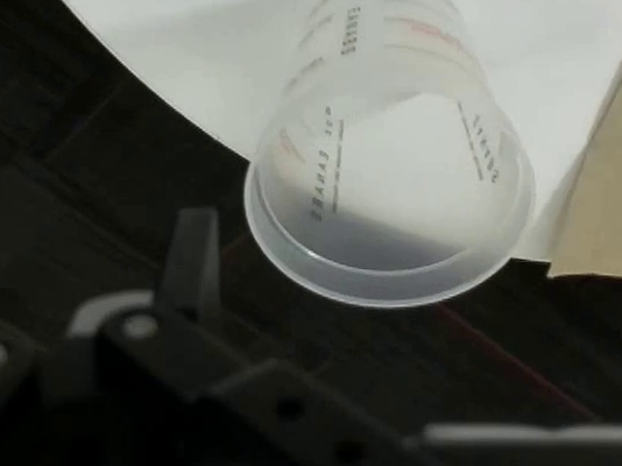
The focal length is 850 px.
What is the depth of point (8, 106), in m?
1.32
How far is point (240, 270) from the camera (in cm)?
149.9
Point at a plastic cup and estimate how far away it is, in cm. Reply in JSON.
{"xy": [388, 176], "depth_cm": 33.9}
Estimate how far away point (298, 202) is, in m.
0.31
